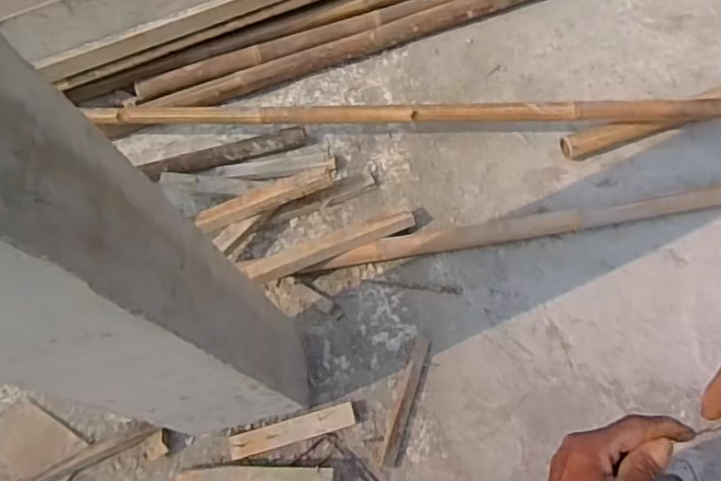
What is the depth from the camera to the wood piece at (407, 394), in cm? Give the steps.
Edges: (424, 336), (383, 467)
Physical size across the line of sight: about 32.8 cm
Apparent size = sqrt((424 - 383)^2 + (467 - 336)^2) = 137 px
Focal length: about 610 px
Distance = focal length * physical size / apparent size = 610 * 32.8 / 137 = 146.0 cm
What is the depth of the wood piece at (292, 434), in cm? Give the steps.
Edges: (228, 450), (355, 412)
Physical size across the line of sight: about 31.6 cm
Apparent size = sqrt((355 - 228)^2 + (450 - 412)^2) = 133 px
Distance = focal length * physical size / apparent size = 610 * 31.6 / 133 = 144.9 cm
